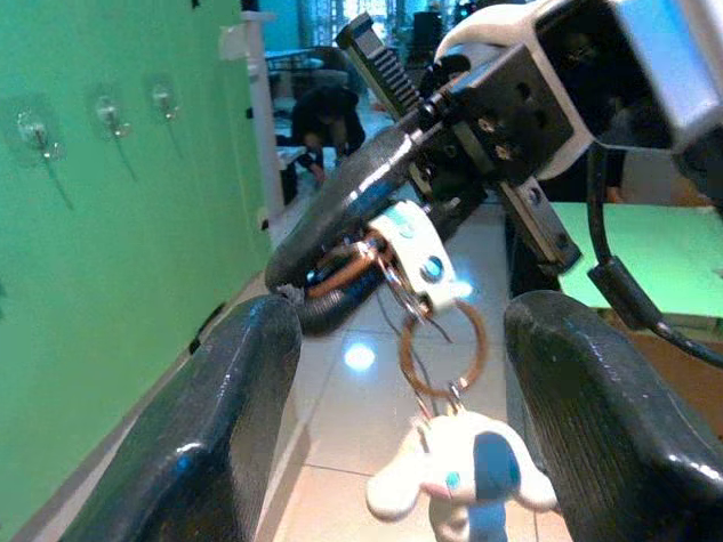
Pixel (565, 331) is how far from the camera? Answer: 7.8 cm
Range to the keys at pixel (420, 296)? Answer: 12.3 cm
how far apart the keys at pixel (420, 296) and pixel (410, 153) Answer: 4.5 cm
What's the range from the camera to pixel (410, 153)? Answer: 14.0 cm
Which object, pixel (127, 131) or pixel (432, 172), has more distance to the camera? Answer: pixel (127, 131)
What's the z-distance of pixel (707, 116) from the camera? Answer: 9.9 cm
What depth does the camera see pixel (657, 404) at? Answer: 6.1 cm
